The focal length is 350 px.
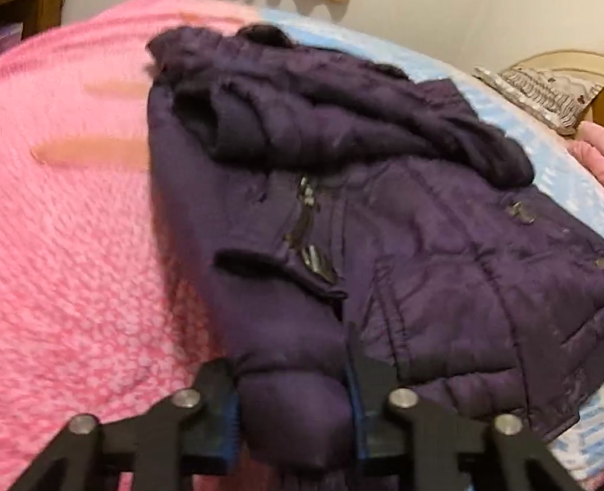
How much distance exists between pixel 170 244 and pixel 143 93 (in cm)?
19.3

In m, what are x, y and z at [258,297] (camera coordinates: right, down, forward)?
(-0.015, 0.019, 0.125)

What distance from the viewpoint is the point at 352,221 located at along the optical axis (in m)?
0.224

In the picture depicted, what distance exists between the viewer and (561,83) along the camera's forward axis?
1.210m

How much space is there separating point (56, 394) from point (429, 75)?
43.52 inches

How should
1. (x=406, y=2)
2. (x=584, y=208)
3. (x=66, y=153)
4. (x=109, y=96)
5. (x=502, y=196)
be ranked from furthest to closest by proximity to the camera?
(x=406, y=2) → (x=584, y=208) → (x=502, y=196) → (x=109, y=96) → (x=66, y=153)

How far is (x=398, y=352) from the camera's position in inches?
6.18

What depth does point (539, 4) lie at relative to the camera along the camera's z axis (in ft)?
4.402

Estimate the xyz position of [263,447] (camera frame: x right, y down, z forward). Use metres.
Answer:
(-0.010, 0.055, 0.085)

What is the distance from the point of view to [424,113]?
0.322 metres

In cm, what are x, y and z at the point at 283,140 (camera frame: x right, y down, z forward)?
(-1.3, -7.1, 23.3)

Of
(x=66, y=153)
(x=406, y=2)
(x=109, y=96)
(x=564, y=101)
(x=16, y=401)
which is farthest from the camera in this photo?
(x=406, y=2)

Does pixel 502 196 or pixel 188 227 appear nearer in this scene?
pixel 188 227

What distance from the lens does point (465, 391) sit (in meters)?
0.152

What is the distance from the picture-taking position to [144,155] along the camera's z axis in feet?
0.751

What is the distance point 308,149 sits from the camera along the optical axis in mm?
246

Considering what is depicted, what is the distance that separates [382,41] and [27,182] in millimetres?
1487

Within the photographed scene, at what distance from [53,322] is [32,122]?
183mm

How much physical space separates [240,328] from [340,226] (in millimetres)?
122

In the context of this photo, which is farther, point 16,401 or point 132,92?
point 132,92

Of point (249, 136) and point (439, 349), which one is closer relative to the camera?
point (439, 349)

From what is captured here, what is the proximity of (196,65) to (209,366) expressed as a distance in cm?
25.4

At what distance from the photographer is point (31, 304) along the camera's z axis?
5.45 inches
